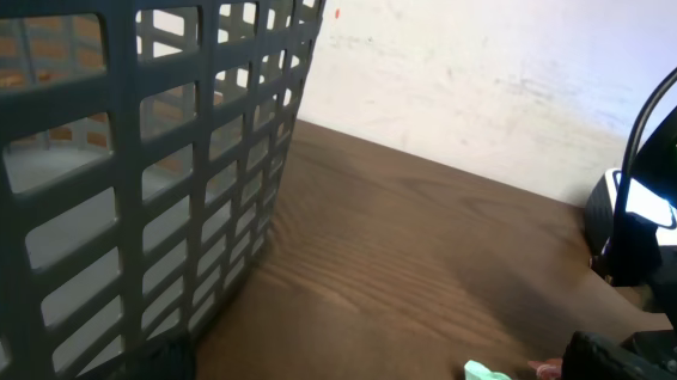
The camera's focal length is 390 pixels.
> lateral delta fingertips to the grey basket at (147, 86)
left by 6.4cm
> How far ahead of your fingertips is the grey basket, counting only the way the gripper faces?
about 4.2cm
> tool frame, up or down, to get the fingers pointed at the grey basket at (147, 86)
up
